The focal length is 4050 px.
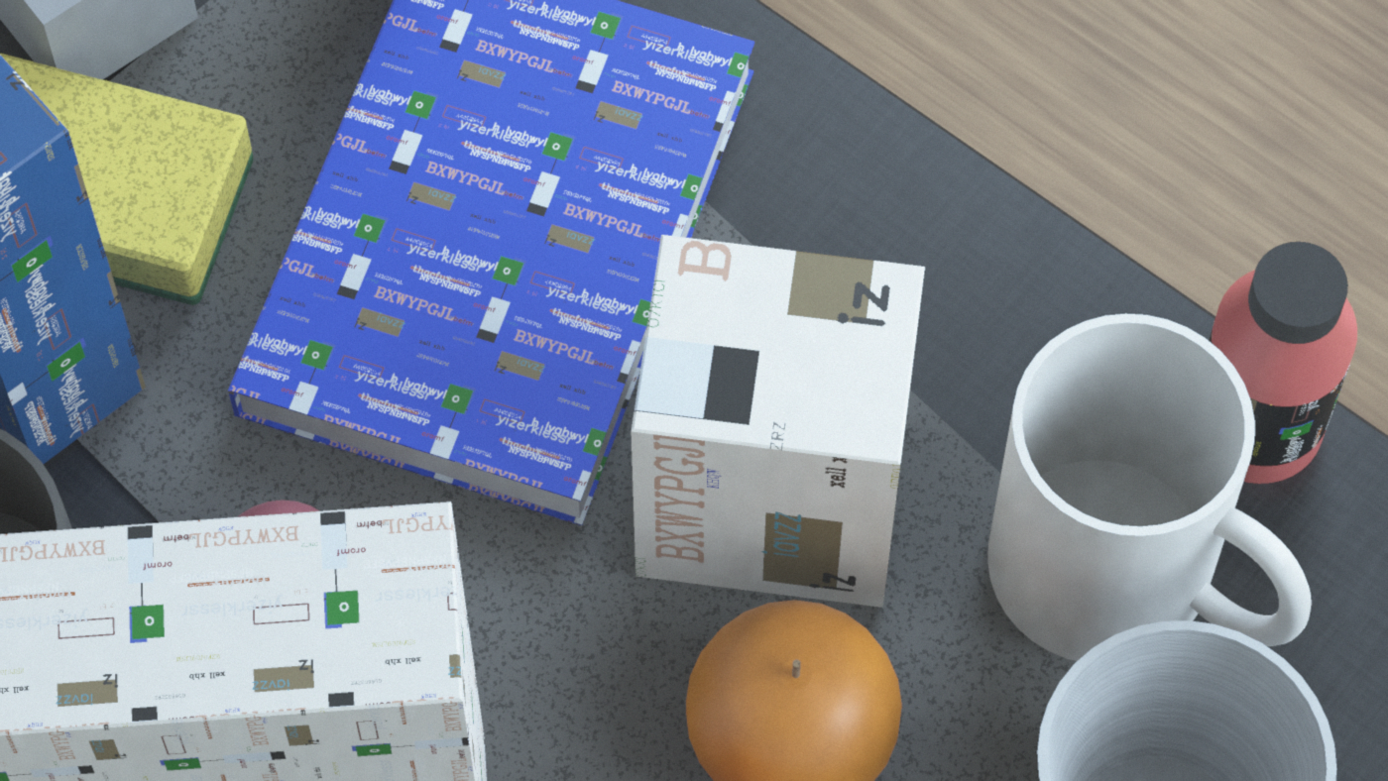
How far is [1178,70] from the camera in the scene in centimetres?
215.9

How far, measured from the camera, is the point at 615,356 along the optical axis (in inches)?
53.66

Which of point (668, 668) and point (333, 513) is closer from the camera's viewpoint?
point (333, 513)

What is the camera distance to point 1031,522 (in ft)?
4.164

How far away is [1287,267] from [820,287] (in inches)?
5.92

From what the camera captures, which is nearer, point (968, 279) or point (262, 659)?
point (262, 659)

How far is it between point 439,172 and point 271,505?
14.1 cm

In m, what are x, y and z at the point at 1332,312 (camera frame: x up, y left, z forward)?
(0.025, -0.202, 1.276)

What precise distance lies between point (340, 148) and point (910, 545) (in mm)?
240

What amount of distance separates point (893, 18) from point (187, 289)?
85.3cm

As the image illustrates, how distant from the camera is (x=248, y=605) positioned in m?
1.132

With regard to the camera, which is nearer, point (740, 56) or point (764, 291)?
point (764, 291)

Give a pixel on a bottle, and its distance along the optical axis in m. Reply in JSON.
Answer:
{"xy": [1288, 352], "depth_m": 1.291}

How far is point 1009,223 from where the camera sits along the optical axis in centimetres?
141.0

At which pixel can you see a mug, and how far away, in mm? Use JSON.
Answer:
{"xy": [1130, 462], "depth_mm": 1365}

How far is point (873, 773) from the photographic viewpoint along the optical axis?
1288 mm

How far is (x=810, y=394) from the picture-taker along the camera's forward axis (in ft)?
4.090

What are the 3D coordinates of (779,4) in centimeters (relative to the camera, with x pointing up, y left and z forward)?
(20.8, -4.6, 217.5)

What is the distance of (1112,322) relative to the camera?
4.157 feet
